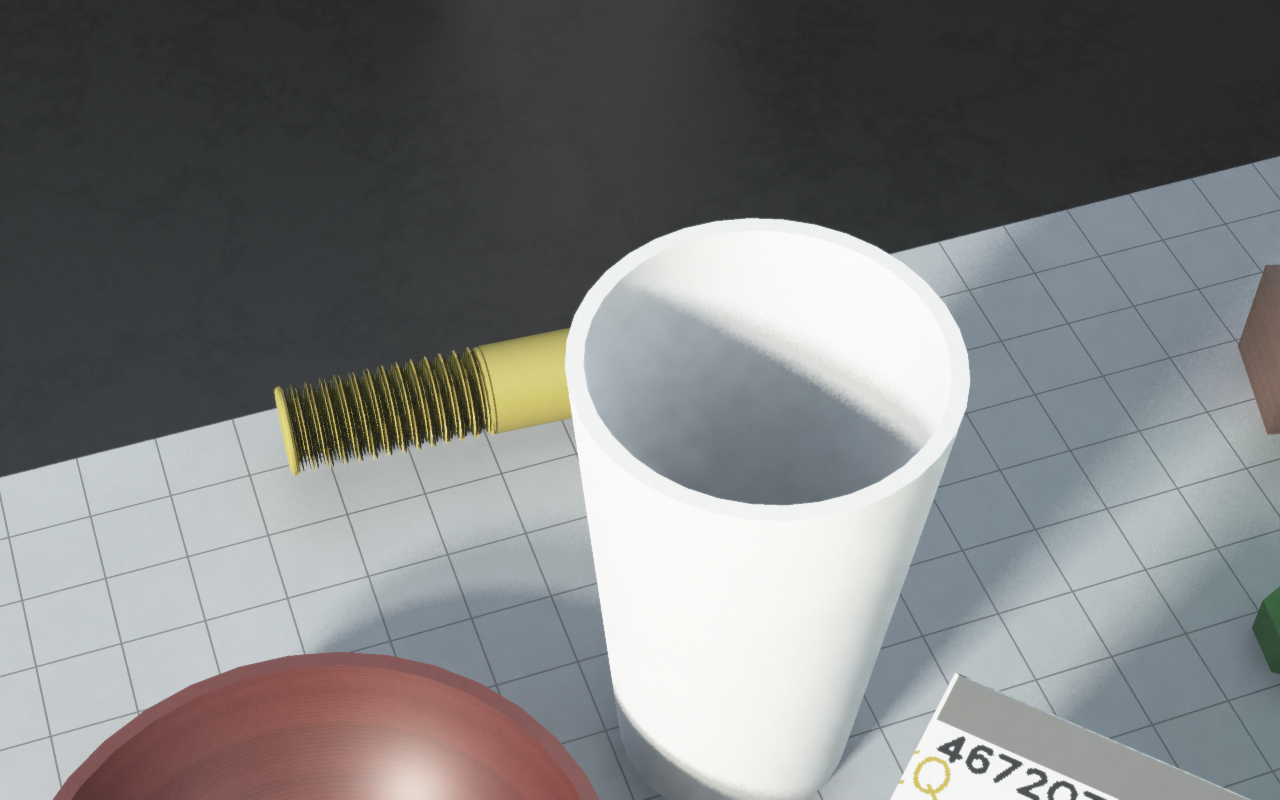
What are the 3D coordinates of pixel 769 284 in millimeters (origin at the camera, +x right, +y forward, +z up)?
(23, 374, 20)

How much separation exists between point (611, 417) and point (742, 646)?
47 millimetres

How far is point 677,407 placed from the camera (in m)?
0.39

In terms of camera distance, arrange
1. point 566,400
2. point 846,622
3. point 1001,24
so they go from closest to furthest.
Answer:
1. point 846,622
2. point 566,400
3. point 1001,24

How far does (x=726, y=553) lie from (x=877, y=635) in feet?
0.17

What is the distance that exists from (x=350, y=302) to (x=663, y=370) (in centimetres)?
125.5

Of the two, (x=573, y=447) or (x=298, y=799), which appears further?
(x=573, y=447)

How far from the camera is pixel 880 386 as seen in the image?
37.6 cm

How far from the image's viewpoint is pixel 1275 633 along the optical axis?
43.3cm

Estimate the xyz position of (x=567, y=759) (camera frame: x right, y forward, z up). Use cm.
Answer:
(-1.3, 38.5, -6.5)

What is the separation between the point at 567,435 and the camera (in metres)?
0.47

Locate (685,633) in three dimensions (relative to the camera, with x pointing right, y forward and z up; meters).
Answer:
(0.008, 0.359, -0.039)

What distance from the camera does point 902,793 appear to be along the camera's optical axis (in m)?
0.34

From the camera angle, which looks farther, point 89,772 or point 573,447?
point 573,447

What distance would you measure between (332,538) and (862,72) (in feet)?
4.59

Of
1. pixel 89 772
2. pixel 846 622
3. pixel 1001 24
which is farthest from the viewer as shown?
pixel 1001 24

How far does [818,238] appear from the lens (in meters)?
0.36

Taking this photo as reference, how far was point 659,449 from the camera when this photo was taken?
39.4cm

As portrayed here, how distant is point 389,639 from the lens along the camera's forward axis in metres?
0.44

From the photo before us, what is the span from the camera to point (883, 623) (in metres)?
0.38

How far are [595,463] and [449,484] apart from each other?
0.425ft
